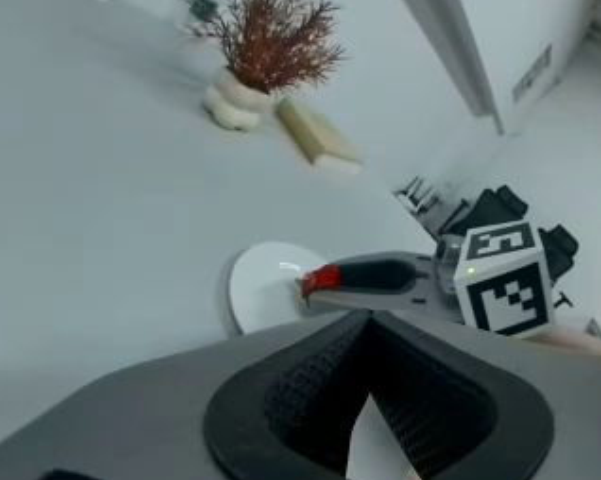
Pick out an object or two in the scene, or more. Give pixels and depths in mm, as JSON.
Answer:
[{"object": "plate", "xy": [259, 284], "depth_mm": 276}]

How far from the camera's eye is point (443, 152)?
2.191 m

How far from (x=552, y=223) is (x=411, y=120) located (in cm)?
192.6

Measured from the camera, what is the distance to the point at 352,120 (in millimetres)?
1347

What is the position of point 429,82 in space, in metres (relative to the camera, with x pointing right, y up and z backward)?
(0.735, 0.904, -1.369)

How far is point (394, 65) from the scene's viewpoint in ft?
3.746

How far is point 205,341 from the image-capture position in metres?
0.217

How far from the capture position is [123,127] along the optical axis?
308mm

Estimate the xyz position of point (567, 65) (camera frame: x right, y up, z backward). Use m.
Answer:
(2.705, 1.683, -1.756)

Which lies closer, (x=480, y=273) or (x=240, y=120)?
(x=480, y=273)

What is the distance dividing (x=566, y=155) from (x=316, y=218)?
3.023 meters

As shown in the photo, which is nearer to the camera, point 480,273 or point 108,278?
point 480,273

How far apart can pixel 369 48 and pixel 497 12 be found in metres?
0.737

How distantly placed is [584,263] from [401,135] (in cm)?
225.3

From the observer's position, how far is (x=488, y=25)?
943mm

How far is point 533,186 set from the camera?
221.1 cm

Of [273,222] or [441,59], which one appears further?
[441,59]

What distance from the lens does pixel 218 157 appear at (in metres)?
0.389
